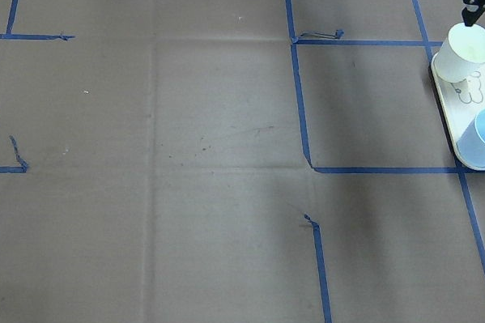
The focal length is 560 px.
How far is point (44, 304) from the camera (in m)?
0.753
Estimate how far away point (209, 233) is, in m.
0.809
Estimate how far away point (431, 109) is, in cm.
93.1
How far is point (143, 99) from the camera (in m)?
0.909
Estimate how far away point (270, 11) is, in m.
1.015
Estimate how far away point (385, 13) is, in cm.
102.9
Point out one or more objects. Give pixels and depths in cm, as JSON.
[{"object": "white plastic cup", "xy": [465, 47], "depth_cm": 94.3}]
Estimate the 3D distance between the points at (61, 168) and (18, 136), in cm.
8.8
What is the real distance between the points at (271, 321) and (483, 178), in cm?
40.2
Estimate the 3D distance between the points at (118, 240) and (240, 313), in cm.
19.5
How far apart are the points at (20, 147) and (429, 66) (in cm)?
68.8
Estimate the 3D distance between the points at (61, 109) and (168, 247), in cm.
27.8
